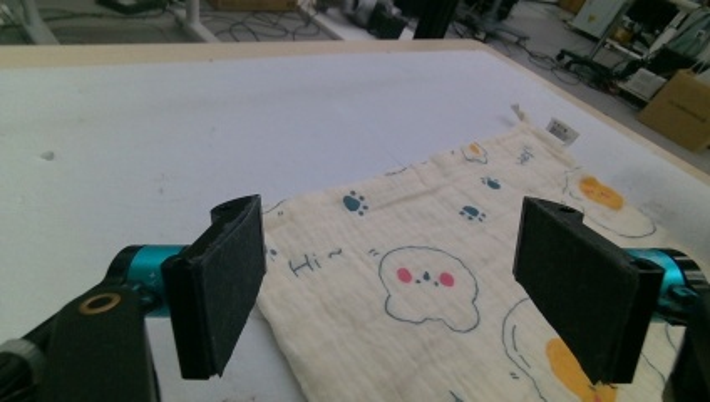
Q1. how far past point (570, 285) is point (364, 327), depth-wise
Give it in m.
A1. About 0.079 m

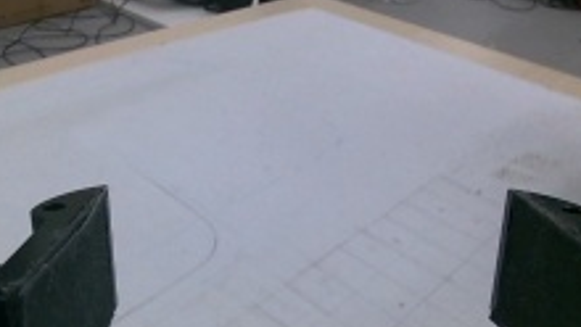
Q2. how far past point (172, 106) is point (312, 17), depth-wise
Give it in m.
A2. About 0.197 m

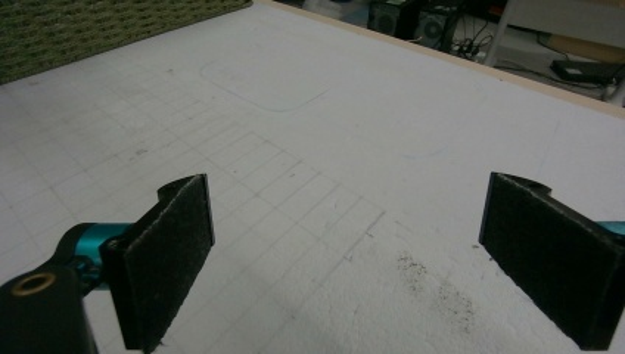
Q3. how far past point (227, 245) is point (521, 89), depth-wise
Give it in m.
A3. About 0.155 m

